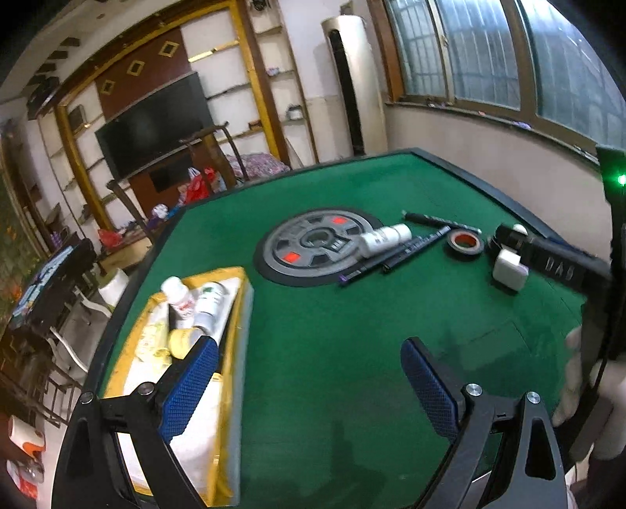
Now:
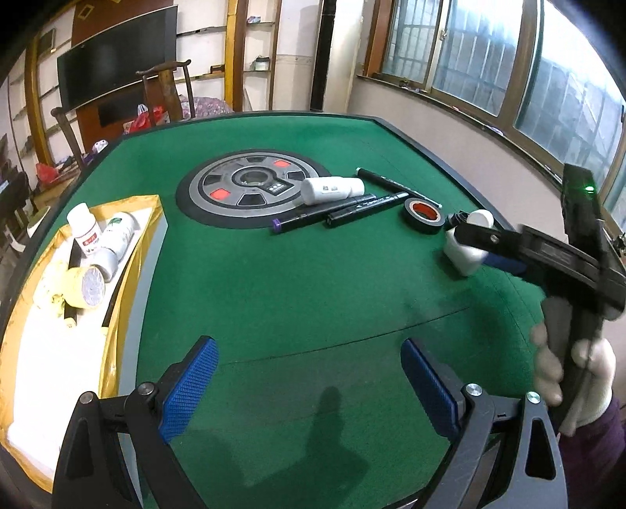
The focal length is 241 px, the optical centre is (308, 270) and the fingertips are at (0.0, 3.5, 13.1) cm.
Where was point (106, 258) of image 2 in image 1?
[206, 320]
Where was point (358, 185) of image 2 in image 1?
[405, 231]
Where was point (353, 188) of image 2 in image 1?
[401, 235]
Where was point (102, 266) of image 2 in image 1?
[203, 326]
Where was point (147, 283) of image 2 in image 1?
[244, 337]
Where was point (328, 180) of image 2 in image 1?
[379, 233]
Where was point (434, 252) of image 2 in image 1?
[478, 277]
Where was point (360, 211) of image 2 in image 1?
[409, 255]
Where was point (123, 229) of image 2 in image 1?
[215, 295]
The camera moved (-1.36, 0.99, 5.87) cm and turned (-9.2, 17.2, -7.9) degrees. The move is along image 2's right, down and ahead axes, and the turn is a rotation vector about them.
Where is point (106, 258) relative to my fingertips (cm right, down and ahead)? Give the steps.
In image 1: (206, 320)
Lens distortion: too large to triangulate
Depth by eye ≈ 17.9 cm
Right of the camera ≈ -20.5 cm
Down from the camera ≈ -1.2 cm
Offset = (right, down, depth) − fingertips = (-20.5, -1.2, 17.9) − (0.0, 3.5, 13.1) = (-20.5, -4.7, 4.8) cm
Between the fingers? no
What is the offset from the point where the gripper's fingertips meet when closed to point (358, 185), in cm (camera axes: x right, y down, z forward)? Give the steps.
In image 1: (405, 231)
Lens distortion: too large to triangulate
Depth by eye ≈ 29.3 cm
Right of the camera ≈ 6.4 cm
Down from the camera ≈ -10.9 cm
Offset = (right, down, depth) − fingertips = (6.4, -10.9, 29.3) − (0.0, 3.5, 13.1) = (6.4, -14.4, 16.2) cm
Between the fingers? no
